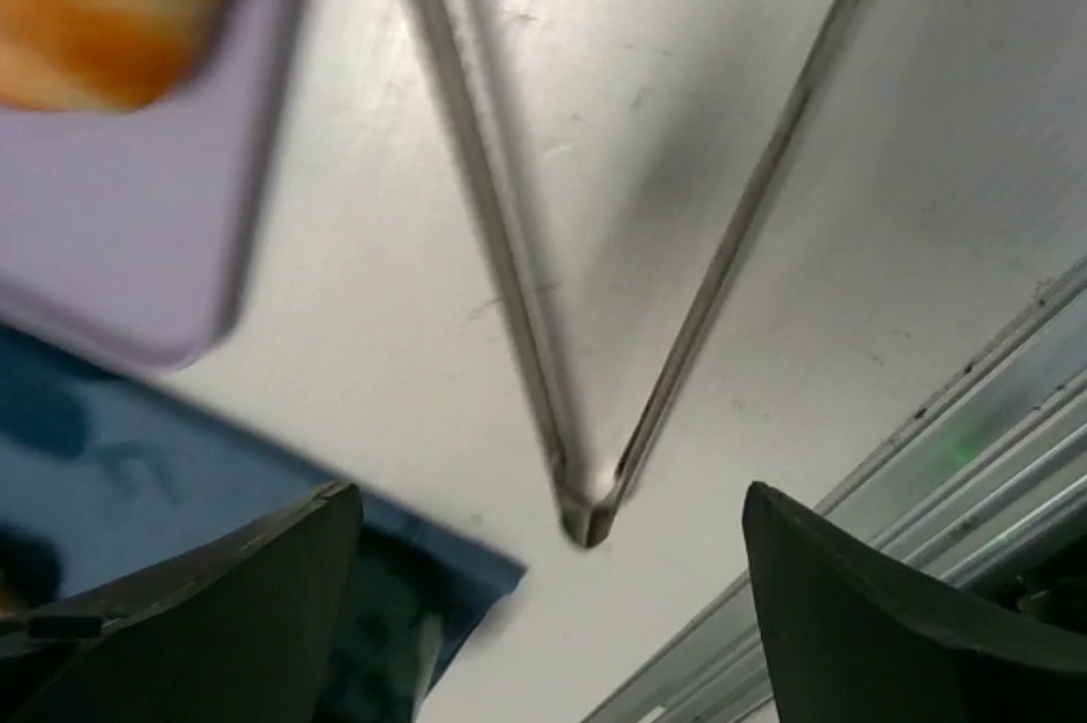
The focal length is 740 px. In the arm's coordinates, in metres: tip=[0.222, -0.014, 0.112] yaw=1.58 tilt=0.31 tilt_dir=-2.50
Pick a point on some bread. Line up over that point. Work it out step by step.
Bread: at (79, 34)
Spot straight below the gripper: (625, 280)
Error right in the image: about -0.126 m
Error up in the image: about 0.073 m
Image right, in the arm's axes = (cos(yaw), sin(yaw)) = (cos(1.58), sin(1.58)) = (-0.009, 1.000)
Image up, in the arm's axes = (-sin(yaw), cos(yaw)) = (-1.000, -0.009)
Move = error right * image right + error up * image up = -0.126 * (-0.009, 1.000) + 0.073 * (-1.000, -0.009) = (-0.072, -0.127) m
New position = tip + move = (0.222, -0.014) + (-0.072, -0.127) = (0.150, -0.141) m
Length of the move = sqrt((-0.072)^2 + (-0.127)^2) = 0.146 m
Lined up to begin with (within 0.02 m)? 0.146 >= 0.02, so no
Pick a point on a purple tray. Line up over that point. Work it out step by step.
Purple tray: at (117, 218)
Spot straight below the gripper: (625, 280)
Error right in the image: about -0.173 m
Error up in the image: about 0.011 m
Image right, in the arm's axes = (cos(yaw), sin(yaw)) = (cos(1.58), sin(1.58)) = (-0.009, 1.000)
Image up, in the arm's axes = (-sin(yaw), cos(yaw)) = (-1.000, -0.009)
Move = error right * image right + error up * image up = -0.173 * (-0.009, 1.000) + 0.011 * (-1.000, -0.009) = (-0.009, -0.173) m
New position = tip + move = (0.222, -0.014) + (-0.009, -0.173) = (0.213, -0.187) m
Length of the move = sqrt((-0.009)^2 + (-0.173)^2) = 0.173 m
Lined up to begin with (within 0.02 m)? 0.173 >= 0.02, so no
